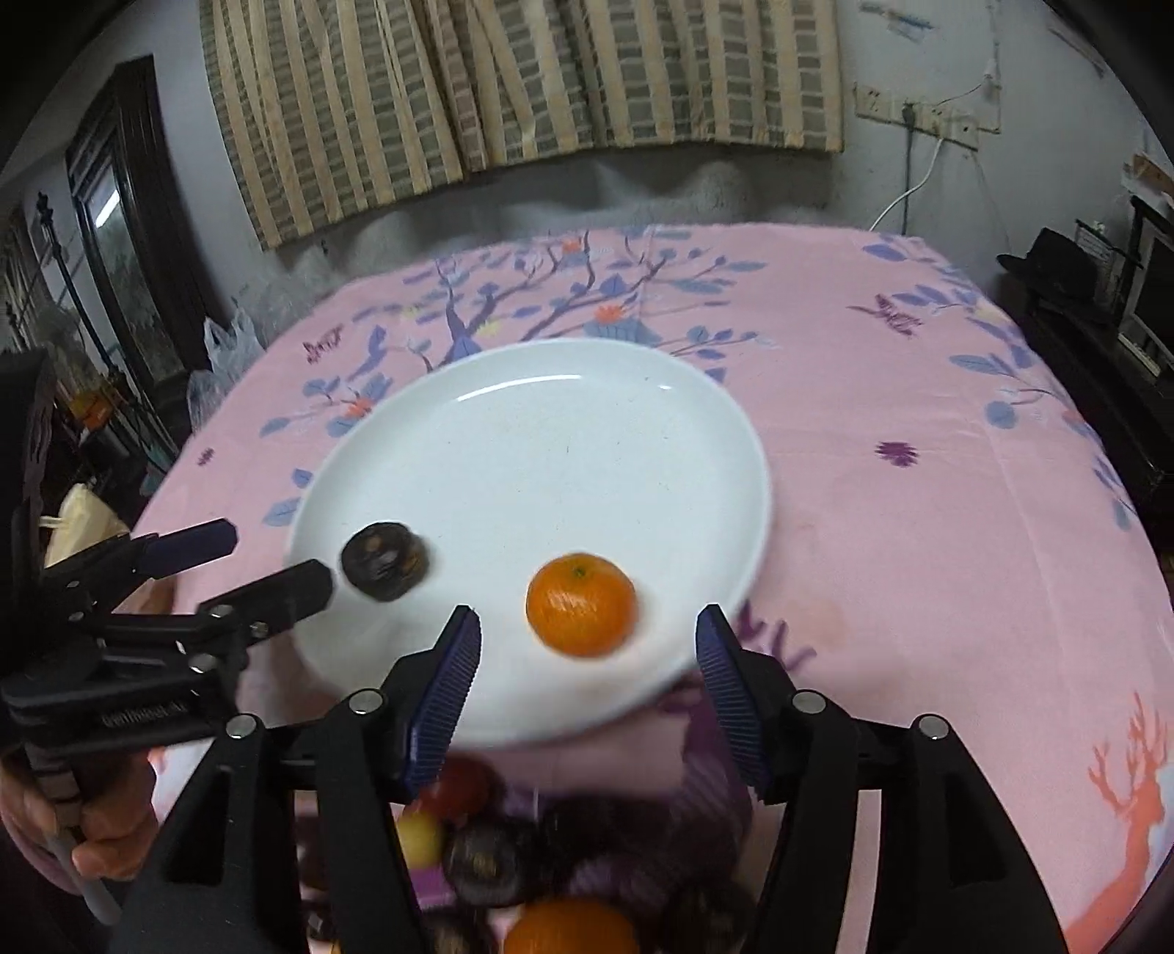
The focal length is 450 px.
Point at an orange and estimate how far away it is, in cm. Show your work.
Location: (580, 601)
Edge pixels: (526, 604), (637, 604)
Size in pixels = 637 - 526 = 111 px
Actual size ≈ 4.2 cm
Depth = focal length · actual size / size in pixels = 450 · 4.2 / 111 = 17.0 cm
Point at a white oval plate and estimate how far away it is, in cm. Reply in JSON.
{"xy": [523, 455], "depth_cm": 26.6}
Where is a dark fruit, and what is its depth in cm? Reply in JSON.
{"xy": [385, 558], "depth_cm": 20.0}
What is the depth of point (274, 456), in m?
0.325
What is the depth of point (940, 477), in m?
0.203
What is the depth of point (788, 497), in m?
0.222
